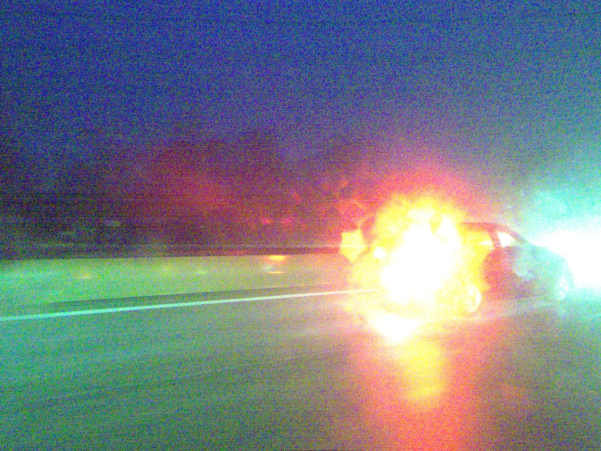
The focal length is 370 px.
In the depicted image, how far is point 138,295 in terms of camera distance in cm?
790

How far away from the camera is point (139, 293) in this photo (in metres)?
7.99

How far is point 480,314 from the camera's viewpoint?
639cm

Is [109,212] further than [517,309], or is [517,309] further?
[109,212]

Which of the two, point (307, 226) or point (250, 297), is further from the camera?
point (250, 297)

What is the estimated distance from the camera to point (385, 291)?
18.2 ft

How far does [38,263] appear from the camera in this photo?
741 centimetres

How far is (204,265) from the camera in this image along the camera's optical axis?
28.5 feet

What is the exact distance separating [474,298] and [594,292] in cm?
464

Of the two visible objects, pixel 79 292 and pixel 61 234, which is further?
pixel 61 234

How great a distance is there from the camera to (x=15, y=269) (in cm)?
727

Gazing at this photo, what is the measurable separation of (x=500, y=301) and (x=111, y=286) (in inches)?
306

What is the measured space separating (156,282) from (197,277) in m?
0.86

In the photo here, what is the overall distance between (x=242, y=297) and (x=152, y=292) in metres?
1.96

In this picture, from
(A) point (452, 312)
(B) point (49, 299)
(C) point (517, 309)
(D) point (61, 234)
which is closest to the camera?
(A) point (452, 312)

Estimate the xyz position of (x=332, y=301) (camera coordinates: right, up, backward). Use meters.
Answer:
(0.45, -1.03, -5.19)

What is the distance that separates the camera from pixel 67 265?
763 cm

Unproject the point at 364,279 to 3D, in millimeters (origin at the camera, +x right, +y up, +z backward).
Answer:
(920, -743, -5262)

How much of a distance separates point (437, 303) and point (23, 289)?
7.73 meters

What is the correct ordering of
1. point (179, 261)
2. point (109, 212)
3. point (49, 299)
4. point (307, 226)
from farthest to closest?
point (109, 212), point (179, 261), point (49, 299), point (307, 226)

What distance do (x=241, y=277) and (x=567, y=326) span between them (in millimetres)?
6598

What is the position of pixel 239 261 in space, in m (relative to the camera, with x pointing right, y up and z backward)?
(-1.46, -0.84, -9.08)

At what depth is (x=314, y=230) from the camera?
571 centimetres
